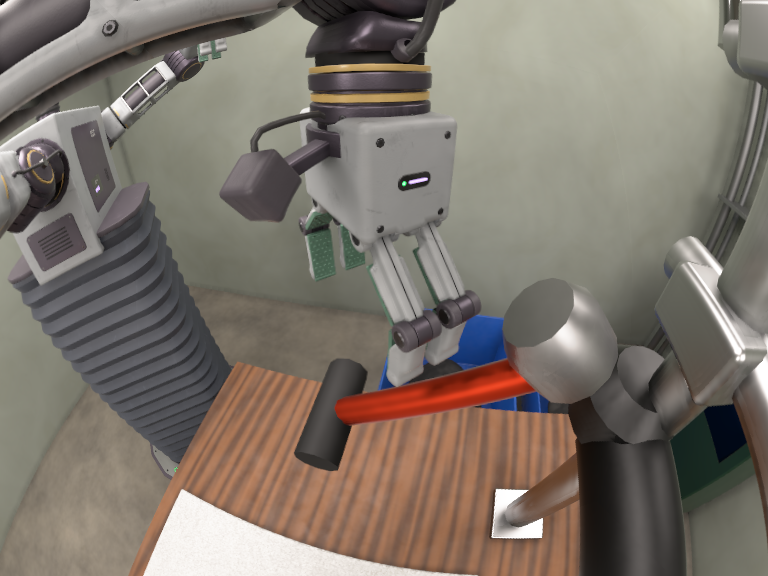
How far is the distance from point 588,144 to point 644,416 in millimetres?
1258

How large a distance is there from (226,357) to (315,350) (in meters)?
0.533

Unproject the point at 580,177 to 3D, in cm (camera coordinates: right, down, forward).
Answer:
(83.4, -46.9, 110.4)

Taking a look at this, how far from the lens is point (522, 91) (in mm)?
960

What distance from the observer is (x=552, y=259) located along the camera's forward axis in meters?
1.383

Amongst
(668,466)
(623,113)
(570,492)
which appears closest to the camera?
(668,466)

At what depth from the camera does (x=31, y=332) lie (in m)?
0.952

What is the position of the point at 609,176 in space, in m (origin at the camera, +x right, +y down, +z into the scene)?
(0.969, -0.479, 1.057)

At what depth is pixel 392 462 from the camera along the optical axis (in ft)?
1.768

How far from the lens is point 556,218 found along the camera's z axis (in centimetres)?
125.1

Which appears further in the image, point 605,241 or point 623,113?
point 605,241

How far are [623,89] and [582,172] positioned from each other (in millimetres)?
417

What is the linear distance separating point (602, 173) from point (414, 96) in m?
1.369

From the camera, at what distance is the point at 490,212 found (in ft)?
4.329

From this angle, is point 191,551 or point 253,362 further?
point 253,362

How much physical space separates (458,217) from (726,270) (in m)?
1.306

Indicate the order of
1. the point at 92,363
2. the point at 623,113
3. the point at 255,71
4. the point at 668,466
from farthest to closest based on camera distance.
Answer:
the point at 255,71 → the point at 623,113 → the point at 92,363 → the point at 668,466

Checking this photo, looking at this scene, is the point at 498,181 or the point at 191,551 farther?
the point at 498,181

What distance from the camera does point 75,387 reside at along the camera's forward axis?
1.252 metres

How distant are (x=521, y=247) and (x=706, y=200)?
3.510 feet

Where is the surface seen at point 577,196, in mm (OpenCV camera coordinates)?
(844, -399, 1159)

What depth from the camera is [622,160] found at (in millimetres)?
994

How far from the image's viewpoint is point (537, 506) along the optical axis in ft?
1.085
